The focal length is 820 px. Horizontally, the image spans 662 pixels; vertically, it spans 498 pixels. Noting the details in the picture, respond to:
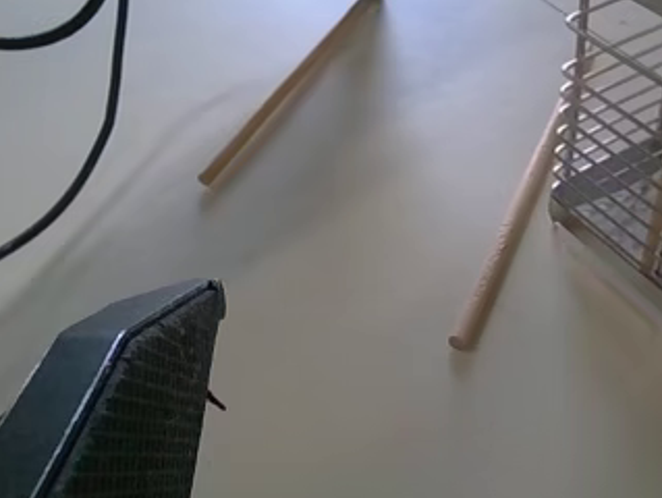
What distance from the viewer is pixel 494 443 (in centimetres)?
29.6

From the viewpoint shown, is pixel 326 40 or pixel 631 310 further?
pixel 326 40

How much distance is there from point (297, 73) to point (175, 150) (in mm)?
88

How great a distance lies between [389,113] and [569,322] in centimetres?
16.8

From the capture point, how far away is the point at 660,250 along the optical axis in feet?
1.04

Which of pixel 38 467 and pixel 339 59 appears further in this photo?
pixel 339 59

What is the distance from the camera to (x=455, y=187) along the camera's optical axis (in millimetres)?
396

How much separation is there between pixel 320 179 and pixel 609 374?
0.17 metres

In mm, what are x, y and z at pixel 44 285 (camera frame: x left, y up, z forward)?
(129, -16, 378)

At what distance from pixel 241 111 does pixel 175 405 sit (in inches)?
15.15

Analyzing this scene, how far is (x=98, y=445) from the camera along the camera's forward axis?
0.223 feet

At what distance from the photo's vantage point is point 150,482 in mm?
78

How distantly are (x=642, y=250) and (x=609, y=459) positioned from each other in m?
0.09

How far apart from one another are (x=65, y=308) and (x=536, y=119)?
0.825ft

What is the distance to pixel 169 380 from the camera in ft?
0.28

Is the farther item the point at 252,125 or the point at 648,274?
the point at 252,125

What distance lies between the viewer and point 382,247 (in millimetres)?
372

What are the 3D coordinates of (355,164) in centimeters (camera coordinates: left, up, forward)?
(-1.3, 4.3, 41.5)

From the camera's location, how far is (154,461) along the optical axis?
79 mm

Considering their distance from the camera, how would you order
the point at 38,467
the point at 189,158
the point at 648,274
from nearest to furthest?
the point at 38,467, the point at 648,274, the point at 189,158

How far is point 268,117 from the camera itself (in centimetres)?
45.1

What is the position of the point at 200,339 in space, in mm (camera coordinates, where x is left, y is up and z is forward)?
(15, -10, 95)

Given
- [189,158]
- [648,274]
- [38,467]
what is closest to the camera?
[38,467]
